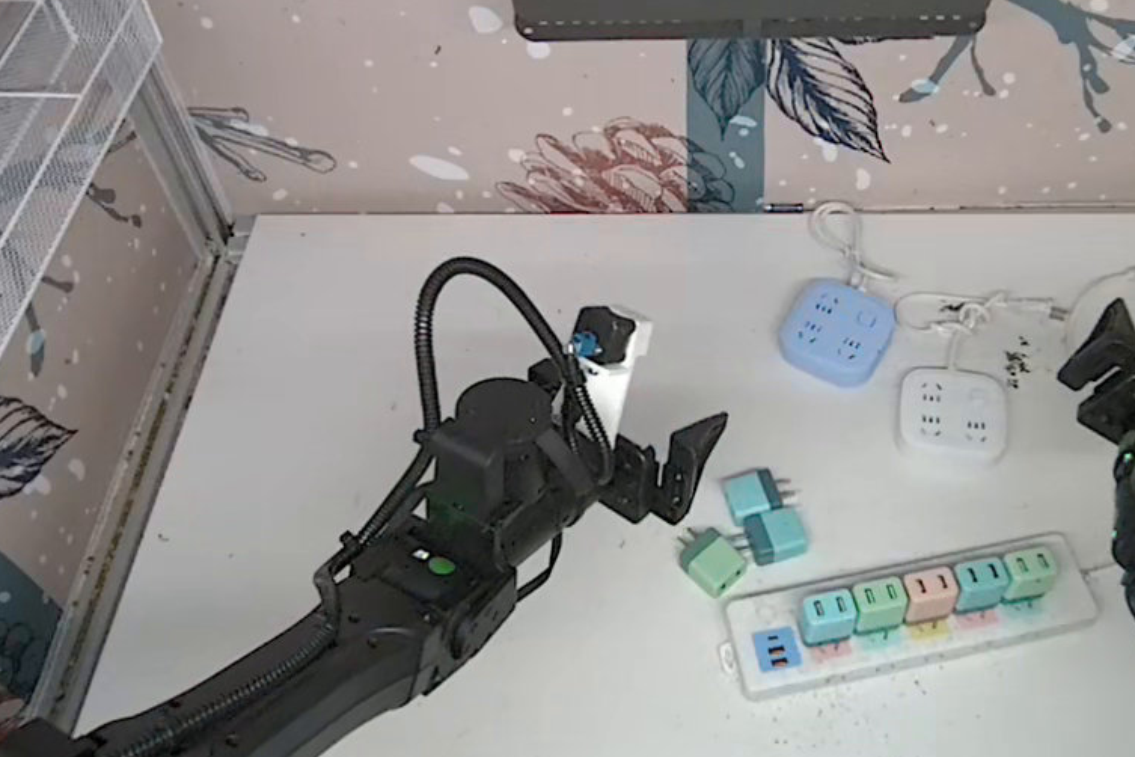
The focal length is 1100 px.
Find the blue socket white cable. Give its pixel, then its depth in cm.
(855, 267), 116.5 cm
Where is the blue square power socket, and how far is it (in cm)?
(831, 329), 108.9 cm
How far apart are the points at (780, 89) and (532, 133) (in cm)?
27.2
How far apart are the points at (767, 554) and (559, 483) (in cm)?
30.7
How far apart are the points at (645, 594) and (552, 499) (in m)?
0.289
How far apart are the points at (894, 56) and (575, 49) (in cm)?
32.9
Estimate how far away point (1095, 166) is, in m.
1.231
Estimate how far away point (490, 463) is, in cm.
60.9
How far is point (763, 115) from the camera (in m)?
1.185
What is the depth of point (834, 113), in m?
1.191
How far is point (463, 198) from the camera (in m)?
1.263
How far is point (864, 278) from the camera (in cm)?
114.5
